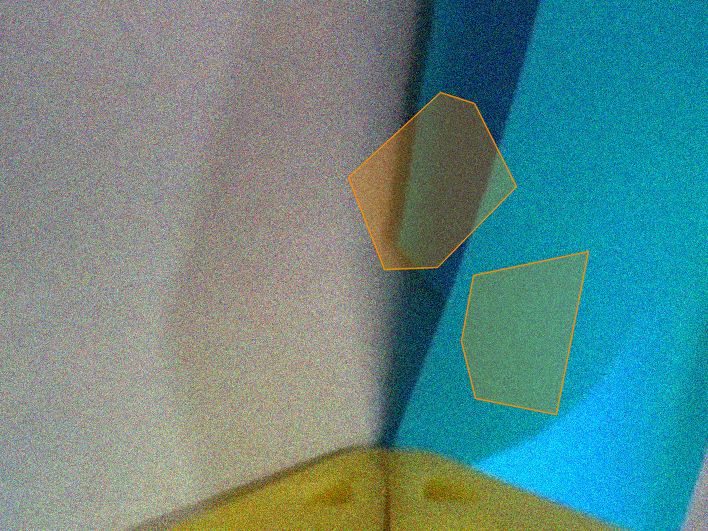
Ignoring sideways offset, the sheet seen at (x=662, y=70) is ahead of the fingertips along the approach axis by 2.8cm.
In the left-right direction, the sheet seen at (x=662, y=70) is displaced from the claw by 3.4cm to the right.
